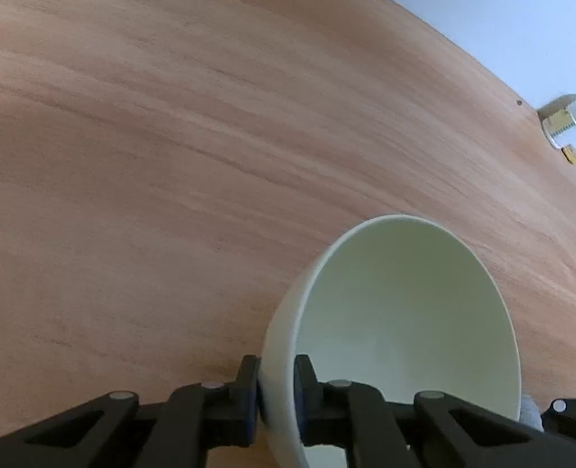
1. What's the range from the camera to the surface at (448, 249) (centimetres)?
Maybe 16 cm.
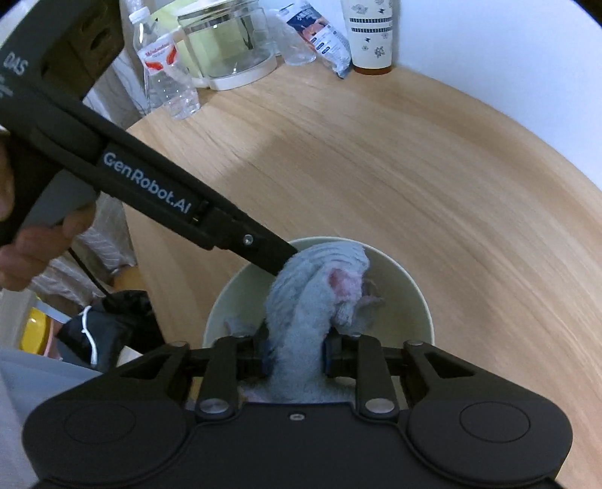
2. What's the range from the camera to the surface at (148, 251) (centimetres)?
Maybe 27 cm.
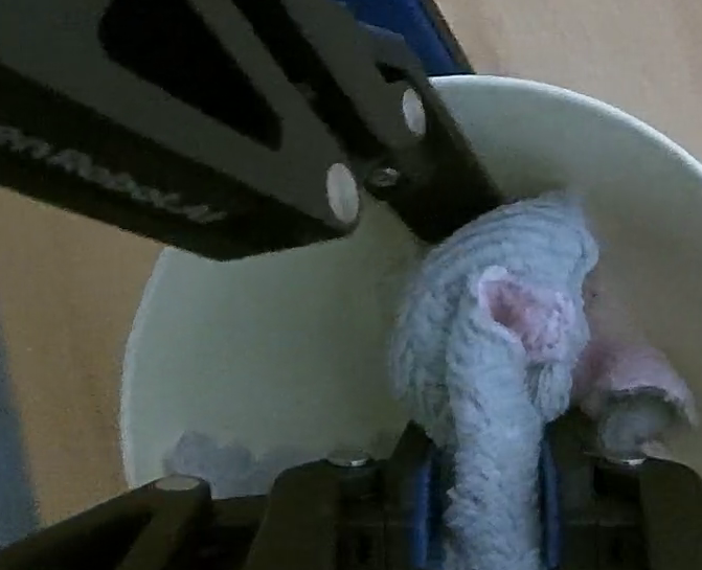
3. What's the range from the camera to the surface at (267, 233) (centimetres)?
Maybe 8 cm.
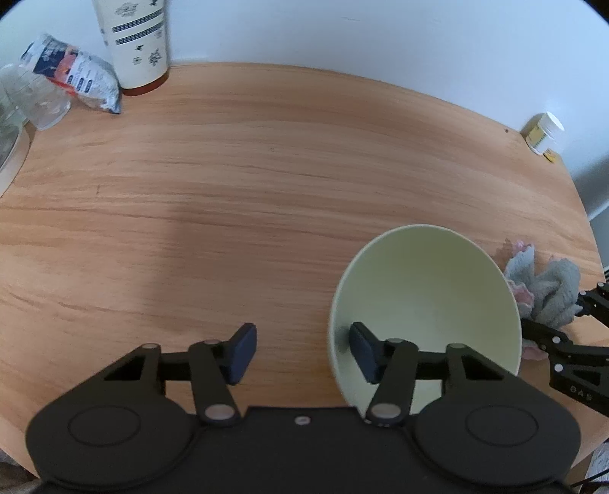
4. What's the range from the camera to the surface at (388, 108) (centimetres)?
Maybe 29 cm.
